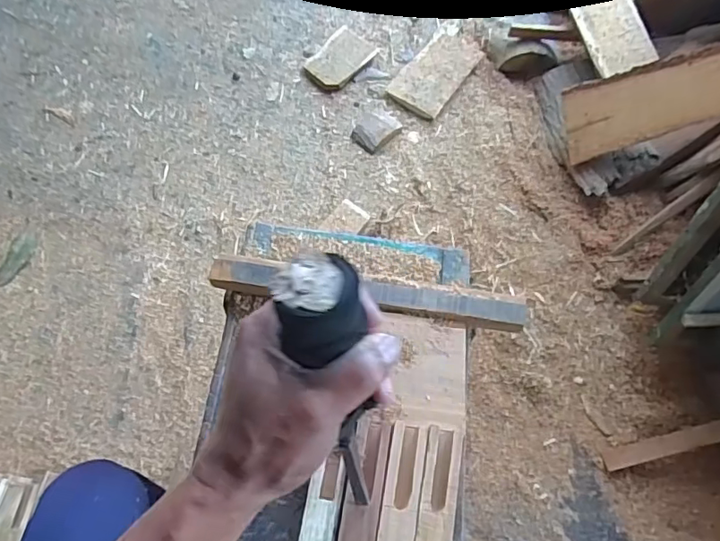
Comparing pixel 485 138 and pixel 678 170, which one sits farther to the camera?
pixel 485 138

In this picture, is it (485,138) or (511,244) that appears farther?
(485,138)

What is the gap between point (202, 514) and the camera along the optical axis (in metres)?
0.252

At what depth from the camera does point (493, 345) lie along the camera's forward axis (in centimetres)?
104.9

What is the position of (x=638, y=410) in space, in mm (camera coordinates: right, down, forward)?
(527, 266, 1019)

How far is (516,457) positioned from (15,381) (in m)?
0.961

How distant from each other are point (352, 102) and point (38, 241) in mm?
776

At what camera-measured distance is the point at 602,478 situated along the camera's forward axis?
978 millimetres

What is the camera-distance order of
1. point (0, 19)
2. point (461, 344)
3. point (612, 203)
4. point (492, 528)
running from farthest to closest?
point (0, 19) → point (612, 203) → point (492, 528) → point (461, 344)

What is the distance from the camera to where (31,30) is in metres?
1.392

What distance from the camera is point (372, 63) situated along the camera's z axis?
1.366 metres

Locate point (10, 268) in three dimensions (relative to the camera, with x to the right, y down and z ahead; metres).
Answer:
(-0.739, -0.005, 1.136)

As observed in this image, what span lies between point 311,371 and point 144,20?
4.841 feet

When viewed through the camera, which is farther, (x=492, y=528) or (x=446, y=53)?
(x=446, y=53)

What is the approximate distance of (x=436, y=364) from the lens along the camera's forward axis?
20.80 inches

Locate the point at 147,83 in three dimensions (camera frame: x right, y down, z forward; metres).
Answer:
(-0.525, -0.461, 1.326)

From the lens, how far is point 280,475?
0.832ft

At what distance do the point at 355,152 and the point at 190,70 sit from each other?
482 mm

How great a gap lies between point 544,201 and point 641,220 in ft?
0.650

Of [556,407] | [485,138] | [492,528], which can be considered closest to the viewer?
[492,528]

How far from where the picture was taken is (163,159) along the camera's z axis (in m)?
1.239

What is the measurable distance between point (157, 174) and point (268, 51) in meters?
0.433

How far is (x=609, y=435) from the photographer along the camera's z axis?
1.005 meters
